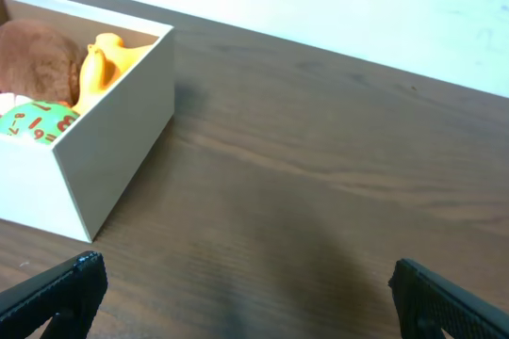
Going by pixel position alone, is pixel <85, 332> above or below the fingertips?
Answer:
Below.
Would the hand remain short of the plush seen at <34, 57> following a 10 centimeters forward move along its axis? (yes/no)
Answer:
Yes.
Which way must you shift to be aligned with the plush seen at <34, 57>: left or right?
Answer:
Left.
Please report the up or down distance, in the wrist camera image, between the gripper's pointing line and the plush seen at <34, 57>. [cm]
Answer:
4.9 centimeters up.
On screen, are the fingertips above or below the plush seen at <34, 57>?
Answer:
Below.
